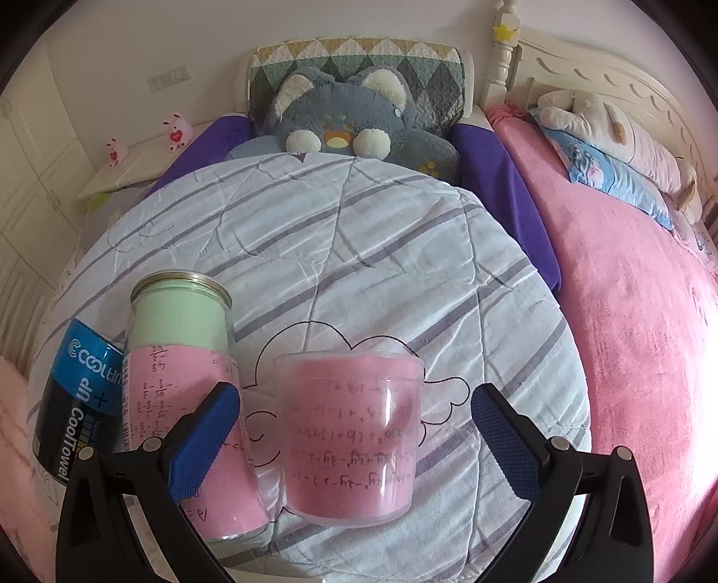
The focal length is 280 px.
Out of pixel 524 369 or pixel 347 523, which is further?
pixel 524 369

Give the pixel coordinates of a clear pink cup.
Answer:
(350, 444)

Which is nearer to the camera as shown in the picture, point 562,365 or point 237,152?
point 562,365

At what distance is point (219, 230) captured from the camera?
217mm

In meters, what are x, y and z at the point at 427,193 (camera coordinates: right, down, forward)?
(0.067, -0.103, 0.230)

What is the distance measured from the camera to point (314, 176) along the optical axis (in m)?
0.247

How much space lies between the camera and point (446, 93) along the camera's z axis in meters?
0.591

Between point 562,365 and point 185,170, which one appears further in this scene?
point 185,170

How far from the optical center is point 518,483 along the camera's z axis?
6.2 centimetres

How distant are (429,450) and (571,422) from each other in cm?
10.5

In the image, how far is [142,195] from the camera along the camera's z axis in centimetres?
71.5

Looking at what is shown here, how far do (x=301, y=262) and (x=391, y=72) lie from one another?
0.710 meters

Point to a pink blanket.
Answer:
(628, 337)

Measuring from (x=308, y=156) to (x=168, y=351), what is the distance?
0.252 meters

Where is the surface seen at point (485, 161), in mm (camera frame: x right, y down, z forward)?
(299, -331, 514)

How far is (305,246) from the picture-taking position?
0.203 m

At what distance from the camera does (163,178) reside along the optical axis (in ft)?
1.742

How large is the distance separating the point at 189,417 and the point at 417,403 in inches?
3.47

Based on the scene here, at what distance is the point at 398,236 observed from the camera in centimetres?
20.4
